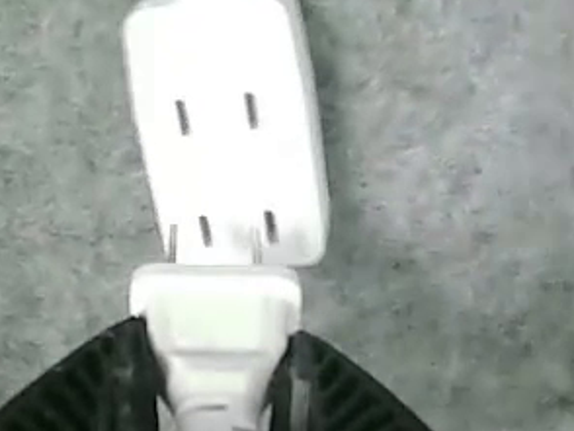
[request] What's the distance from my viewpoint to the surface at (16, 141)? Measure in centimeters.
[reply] 17.2 centimeters.
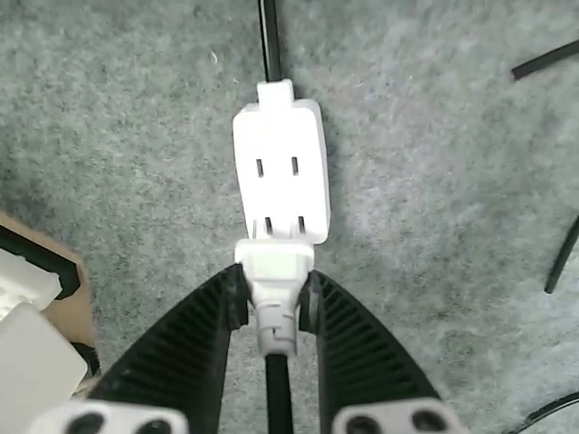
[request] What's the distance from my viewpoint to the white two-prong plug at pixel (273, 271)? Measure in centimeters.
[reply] 11.7 centimeters.
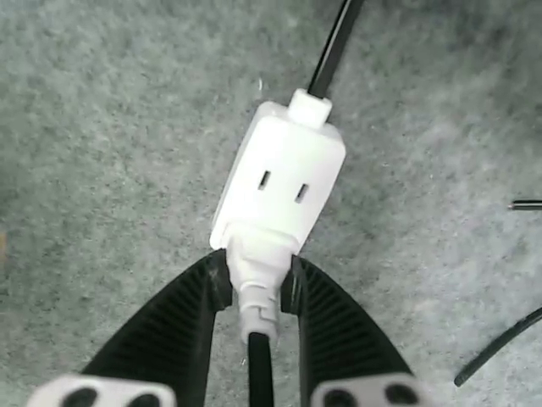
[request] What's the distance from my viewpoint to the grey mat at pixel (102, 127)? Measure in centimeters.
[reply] 11.9 centimeters.
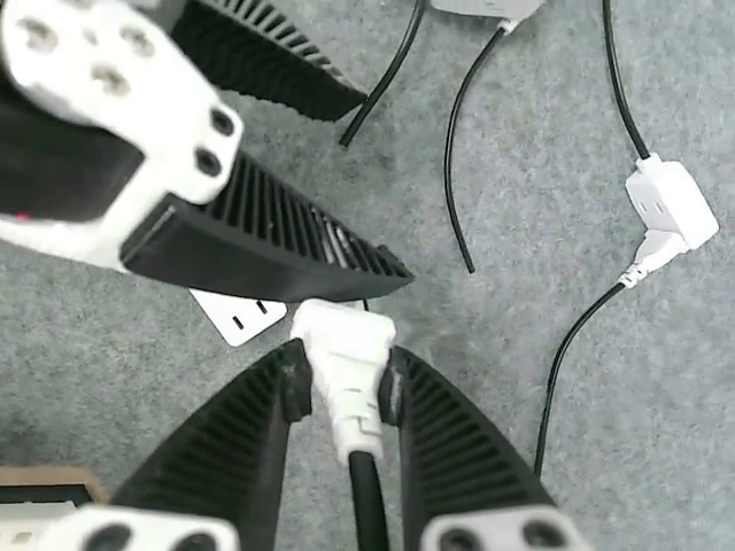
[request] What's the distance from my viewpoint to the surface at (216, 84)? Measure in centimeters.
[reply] 13.2 centimeters.
